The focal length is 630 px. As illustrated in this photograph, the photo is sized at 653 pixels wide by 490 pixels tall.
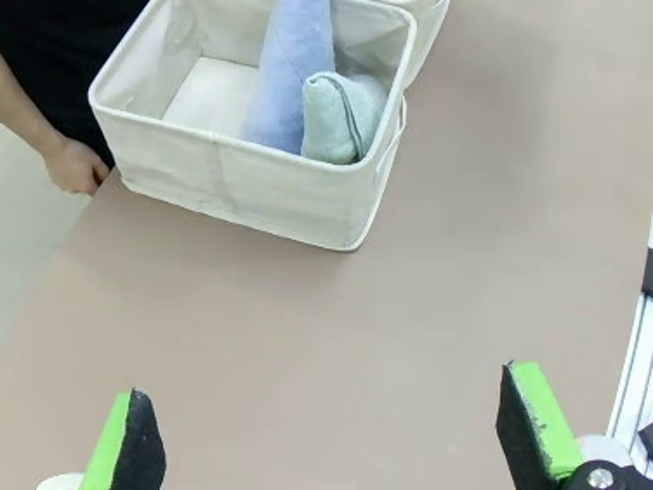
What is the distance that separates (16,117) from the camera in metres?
0.775

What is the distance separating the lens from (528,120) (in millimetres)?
723

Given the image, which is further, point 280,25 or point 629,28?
point 629,28

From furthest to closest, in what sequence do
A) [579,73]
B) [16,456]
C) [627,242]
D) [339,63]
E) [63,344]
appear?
[579,73] → [339,63] → [627,242] → [63,344] → [16,456]

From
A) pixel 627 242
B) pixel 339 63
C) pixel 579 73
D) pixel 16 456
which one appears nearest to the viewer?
pixel 16 456

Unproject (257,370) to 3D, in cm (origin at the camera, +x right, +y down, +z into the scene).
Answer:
(-6.3, 11.9, 58.4)

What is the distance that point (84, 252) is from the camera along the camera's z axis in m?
0.636

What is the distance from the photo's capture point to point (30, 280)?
5.118 ft

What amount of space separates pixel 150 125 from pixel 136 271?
160mm

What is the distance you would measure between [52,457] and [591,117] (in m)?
0.715

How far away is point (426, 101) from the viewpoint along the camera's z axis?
733 mm

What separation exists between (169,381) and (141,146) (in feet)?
0.749

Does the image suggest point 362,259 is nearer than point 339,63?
Yes

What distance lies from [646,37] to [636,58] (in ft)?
0.186

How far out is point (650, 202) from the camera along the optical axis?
675mm

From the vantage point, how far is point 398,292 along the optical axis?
62.3cm

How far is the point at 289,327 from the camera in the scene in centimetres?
60.5

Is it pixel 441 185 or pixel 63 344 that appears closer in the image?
pixel 63 344

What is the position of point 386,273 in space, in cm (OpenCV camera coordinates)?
(6.0, 2.9, 63.2)

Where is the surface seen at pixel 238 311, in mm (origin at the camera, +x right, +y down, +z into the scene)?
(-85, 66, 611)

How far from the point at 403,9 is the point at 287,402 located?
0.405m

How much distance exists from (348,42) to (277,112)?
0.135 m

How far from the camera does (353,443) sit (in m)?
0.555
